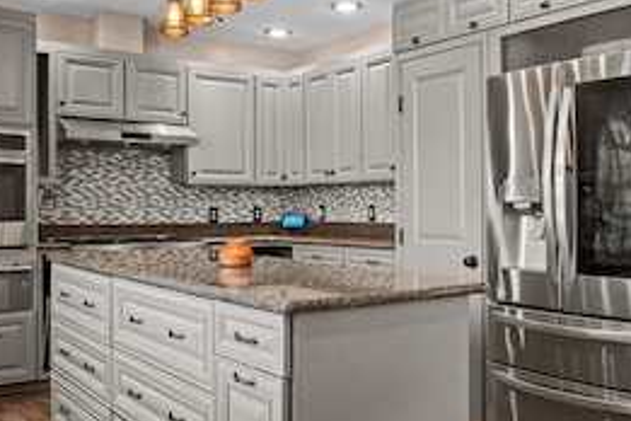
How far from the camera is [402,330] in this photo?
2.08m

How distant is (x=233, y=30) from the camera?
5983 millimetres

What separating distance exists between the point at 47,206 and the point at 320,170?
1935 millimetres

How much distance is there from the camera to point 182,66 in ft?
18.7

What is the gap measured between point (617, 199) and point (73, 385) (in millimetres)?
2399

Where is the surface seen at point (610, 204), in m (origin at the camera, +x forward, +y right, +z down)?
(2.99, 1.17, -0.02)

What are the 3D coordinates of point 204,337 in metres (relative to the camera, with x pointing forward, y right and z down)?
(2.24, -0.31, 0.36)

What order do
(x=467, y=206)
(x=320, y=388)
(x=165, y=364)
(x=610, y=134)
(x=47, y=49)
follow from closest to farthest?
(x=320, y=388), (x=165, y=364), (x=610, y=134), (x=467, y=206), (x=47, y=49)

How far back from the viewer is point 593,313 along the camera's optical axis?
3029 millimetres

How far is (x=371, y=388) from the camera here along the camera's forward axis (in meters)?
2.02

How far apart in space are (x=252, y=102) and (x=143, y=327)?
3594mm

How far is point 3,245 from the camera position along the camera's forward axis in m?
4.70

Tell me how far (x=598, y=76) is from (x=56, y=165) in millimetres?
3649

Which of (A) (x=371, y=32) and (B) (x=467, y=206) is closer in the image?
(B) (x=467, y=206)

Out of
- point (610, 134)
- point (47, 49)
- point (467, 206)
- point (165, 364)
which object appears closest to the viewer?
point (165, 364)

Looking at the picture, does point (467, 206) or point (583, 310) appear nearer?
point (583, 310)

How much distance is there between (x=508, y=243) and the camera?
340 cm

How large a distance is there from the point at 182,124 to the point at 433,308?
12.7ft

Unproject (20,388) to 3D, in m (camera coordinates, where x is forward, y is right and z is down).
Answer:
(4.79, -1.76, 1.07)

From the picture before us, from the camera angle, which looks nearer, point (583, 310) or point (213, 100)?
point (583, 310)

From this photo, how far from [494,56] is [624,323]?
1.39m

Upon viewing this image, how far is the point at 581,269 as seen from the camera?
3.08 meters

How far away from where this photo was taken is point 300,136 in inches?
235
